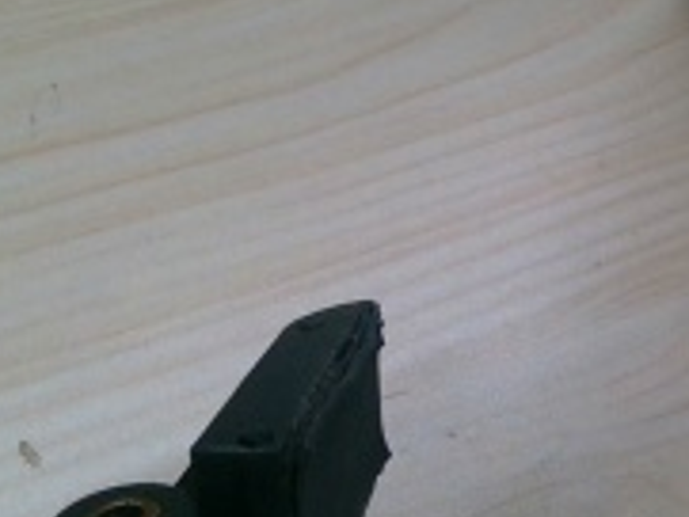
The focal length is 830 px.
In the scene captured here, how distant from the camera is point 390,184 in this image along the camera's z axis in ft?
0.574

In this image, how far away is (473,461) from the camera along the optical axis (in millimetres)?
137

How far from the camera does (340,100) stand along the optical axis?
191mm

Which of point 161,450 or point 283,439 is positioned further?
point 161,450

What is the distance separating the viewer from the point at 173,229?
17.2 centimetres

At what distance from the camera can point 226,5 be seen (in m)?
0.212

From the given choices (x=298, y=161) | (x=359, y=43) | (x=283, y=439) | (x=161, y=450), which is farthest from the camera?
(x=359, y=43)

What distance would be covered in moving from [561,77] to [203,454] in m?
0.145

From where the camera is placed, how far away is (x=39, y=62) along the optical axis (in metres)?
0.204

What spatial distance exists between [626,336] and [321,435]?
0.089m

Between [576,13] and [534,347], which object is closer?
[534,347]

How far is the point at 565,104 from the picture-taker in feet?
0.608

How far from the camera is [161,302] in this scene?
16.3 cm

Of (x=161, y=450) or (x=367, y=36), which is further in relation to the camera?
(x=367, y=36)

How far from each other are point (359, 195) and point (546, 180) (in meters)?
0.039

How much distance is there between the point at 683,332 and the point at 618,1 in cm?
9.8

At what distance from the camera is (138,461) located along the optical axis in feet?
0.472

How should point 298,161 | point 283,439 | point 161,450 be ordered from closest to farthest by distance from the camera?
point 283,439
point 161,450
point 298,161

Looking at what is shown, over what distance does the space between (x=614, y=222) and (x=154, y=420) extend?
0.095 m

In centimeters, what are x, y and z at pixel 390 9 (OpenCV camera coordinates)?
(1.2, -6.0, 20.8)

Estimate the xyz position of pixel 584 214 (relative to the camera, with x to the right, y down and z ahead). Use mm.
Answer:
(49, -9, 166)

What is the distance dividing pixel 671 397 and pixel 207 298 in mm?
88

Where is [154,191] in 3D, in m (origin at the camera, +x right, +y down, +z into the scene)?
(-0.037, -0.013, 0.179)
